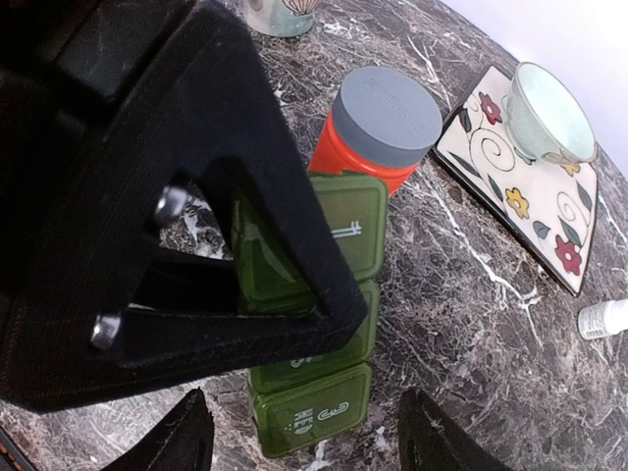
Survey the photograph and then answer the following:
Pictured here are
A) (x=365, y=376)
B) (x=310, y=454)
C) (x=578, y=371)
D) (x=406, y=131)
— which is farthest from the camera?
(x=578, y=371)

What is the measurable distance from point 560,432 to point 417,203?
0.848 ft

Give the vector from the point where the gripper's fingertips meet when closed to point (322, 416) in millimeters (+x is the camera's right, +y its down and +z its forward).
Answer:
(5, 5, 3)

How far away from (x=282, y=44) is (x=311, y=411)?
311mm

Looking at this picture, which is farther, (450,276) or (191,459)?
(450,276)

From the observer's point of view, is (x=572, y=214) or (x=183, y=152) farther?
(x=572, y=214)

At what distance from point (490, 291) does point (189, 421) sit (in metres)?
0.246

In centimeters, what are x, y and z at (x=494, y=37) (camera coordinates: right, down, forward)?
(30.8, -32.3, 42.2)

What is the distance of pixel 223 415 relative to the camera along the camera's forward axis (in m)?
0.177

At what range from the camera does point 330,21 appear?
1.050ft

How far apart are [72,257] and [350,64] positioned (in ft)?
1.060

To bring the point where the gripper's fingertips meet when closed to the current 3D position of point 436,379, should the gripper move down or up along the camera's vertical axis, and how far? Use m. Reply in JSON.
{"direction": "down", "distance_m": 0.049}

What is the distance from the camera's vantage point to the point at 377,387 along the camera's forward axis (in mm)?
201

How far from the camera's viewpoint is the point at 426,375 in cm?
20.9

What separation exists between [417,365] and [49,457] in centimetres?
25.6

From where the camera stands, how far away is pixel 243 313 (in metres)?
0.080

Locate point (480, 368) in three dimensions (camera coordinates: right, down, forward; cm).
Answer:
(13.3, 10.1, 21.9)

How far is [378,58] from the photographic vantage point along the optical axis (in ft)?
1.021

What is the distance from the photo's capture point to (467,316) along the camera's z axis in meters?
0.231

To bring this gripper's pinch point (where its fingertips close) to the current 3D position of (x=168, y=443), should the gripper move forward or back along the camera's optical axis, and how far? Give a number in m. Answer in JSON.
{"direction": "back", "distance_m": 0.030}

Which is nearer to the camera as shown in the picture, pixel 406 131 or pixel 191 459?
pixel 191 459

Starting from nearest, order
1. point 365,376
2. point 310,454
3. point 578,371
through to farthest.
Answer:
point 365,376 → point 310,454 → point 578,371

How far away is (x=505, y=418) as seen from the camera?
208 mm

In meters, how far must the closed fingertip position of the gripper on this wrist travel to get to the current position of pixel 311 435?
0.014

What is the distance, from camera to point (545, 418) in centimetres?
21.4

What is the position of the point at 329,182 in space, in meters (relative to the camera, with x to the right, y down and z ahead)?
(0.006, -0.013, 0.079)

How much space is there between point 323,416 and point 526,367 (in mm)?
229
